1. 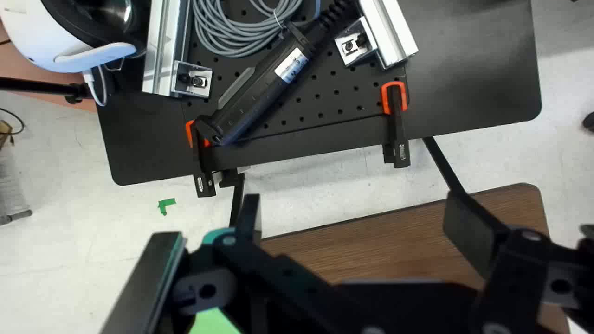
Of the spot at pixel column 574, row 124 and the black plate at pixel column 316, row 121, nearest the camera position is the black plate at pixel column 316, row 121.
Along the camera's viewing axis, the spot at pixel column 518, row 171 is 119 centimetres out.
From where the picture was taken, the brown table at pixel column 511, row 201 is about 49 centimetres away.
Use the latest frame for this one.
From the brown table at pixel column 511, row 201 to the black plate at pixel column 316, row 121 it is 30 centimetres.
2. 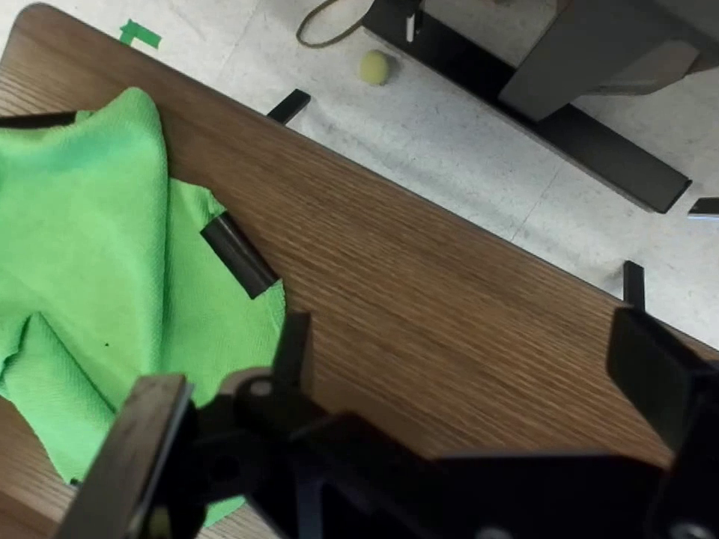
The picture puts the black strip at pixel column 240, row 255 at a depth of 30 centimetres.
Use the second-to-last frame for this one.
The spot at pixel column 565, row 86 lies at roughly 113 centimetres from the camera.
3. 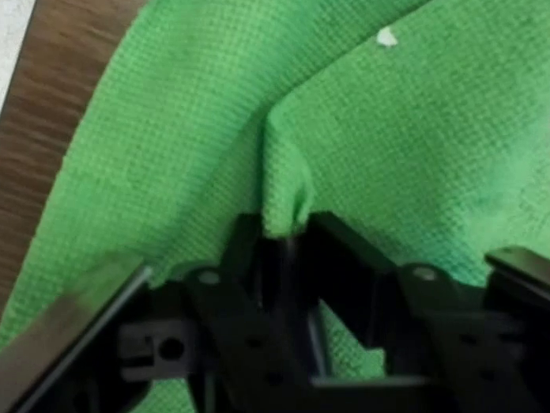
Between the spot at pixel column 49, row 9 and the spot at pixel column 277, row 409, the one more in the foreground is the spot at pixel column 277, row 409.
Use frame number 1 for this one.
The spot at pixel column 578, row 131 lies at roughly 115 centimetres from the camera.
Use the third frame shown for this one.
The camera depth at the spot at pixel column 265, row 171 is 16 centimetres.
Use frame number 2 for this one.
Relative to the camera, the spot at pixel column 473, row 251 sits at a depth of 31 centimetres.
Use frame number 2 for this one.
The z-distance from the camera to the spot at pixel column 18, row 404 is 32 centimetres.
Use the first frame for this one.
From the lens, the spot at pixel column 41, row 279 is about 159 centimetres away.
